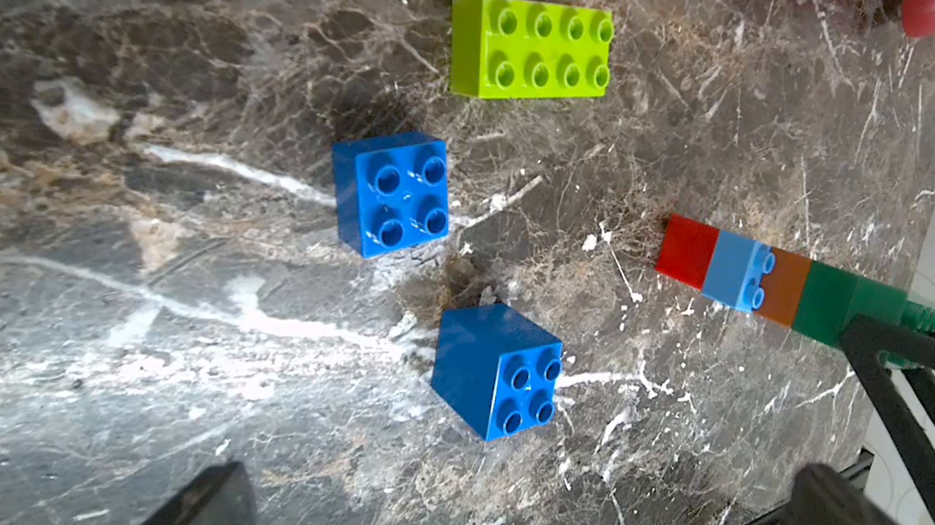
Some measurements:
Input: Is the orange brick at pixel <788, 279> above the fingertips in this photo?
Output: yes
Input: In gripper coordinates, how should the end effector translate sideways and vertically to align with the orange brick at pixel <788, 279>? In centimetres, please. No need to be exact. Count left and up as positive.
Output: -13, -7
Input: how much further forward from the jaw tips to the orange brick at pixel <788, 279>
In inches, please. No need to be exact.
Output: 6
